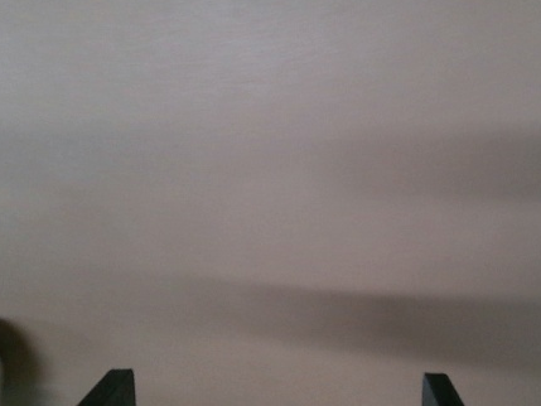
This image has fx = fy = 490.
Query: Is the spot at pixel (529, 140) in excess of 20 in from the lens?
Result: No.
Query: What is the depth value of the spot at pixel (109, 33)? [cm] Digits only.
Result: 25.6
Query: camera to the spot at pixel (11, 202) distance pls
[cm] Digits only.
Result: 29.7
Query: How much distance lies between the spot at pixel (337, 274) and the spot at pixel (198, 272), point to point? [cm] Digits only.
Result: 7.7
